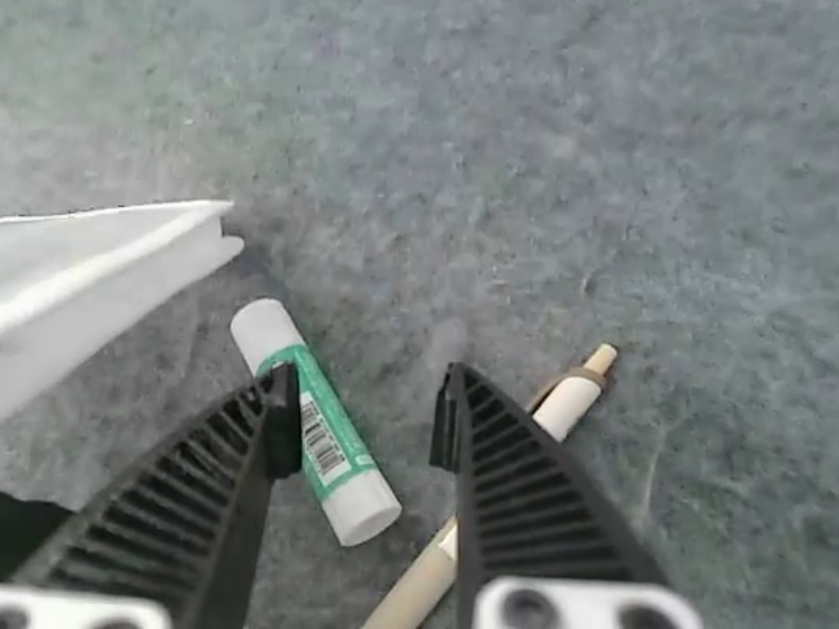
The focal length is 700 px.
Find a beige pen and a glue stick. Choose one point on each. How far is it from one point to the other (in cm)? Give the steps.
Beige pen: at (558, 407), depth ≈ 20.8 cm
Glue stick: at (327, 466), depth ≈ 21.3 cm
Difference across the image ≈ 7.1 cm
Depth difference = 21.3 - 20.8 = 0.5 cm
Straight-line distance = sqrt(difference across the image^2 + depth difference^2) = sqrt(7.1^2 + 0.5^2) = 7.1 cm
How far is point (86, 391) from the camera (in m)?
0.254
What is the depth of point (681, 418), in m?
0.205
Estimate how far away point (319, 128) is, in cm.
28.5
